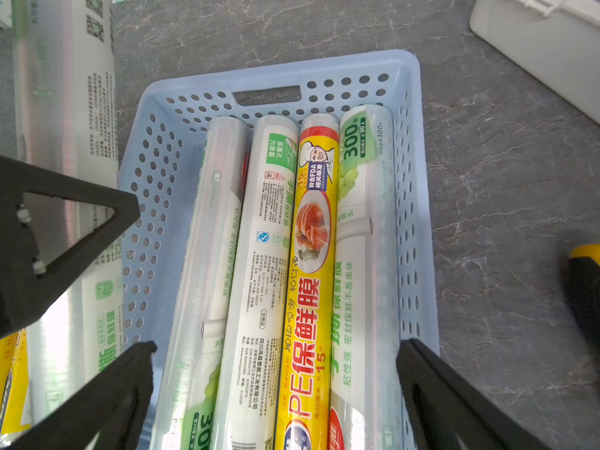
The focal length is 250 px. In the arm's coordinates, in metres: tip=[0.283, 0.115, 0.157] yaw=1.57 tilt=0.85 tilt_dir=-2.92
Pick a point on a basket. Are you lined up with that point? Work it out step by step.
Basket: pixel (294, 89)
Where the gripper would land, going straight down: (309, 341)
Gap right in the picture ≈ -0.002 m
Gap up in the picture ≈ 0.205 m
Picture right, in the arm's axes = (cos(yaw), sin(yaw)) = (cos(1.57), sin(1.57)) = (0.001, 1.000)
Picture up, in the arm's axes = (-sin(yaw), cos(yaw)) = (-1.000, 0.001)
Move = gap right × picture right + gap up × picture up = -0.002 × (0.001, 1.000) + 0.205 × (-1.000, 0.001) = (-0.205, -0.002) m
Target = tip + move = (0.283, 0.115) + (-0.205, -0.002) = (0.078, 0.113) m
Length of the move = √((-0.205)² + (-0.002)²) = 0.205 m
Lined up (within 0.02 m)? 0.205 ≥ 0.02, so no
